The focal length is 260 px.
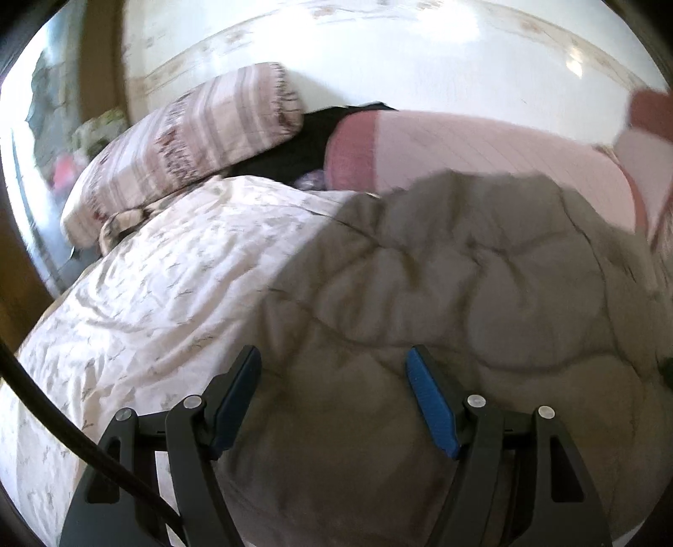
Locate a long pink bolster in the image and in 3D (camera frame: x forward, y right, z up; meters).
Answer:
(483, 152), at (0.404, 0.293, 0.252)

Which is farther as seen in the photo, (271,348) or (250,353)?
(271,348)

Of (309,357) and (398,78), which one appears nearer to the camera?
(309,357)

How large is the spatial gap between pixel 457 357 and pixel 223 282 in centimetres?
30.2

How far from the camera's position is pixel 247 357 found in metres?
0.101

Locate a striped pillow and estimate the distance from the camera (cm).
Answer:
[184, 142], 43.7 cm

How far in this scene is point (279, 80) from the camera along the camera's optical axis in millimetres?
424

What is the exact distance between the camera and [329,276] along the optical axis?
19.1 cm

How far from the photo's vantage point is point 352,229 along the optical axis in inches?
9.35

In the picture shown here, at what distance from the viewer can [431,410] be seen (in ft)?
0.262

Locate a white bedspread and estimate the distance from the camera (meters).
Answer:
(139, 294), 0.324 meters

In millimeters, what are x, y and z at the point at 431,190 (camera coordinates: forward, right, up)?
(219, 90, 83)

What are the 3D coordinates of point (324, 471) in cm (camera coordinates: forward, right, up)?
(9.0, -0.5, -8.4)

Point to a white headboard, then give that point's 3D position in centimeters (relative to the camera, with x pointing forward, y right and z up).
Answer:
[378,63], at (51.7, 11.9, 59.3)

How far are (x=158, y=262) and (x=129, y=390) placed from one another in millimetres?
276

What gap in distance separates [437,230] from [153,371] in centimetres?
31.2

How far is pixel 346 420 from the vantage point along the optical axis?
111 mm

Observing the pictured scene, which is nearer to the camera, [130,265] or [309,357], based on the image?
[309,357]

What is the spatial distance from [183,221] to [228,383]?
52.4 centimetres

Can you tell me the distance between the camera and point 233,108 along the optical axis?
42.0 centimetres

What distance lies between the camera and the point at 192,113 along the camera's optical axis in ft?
1.377
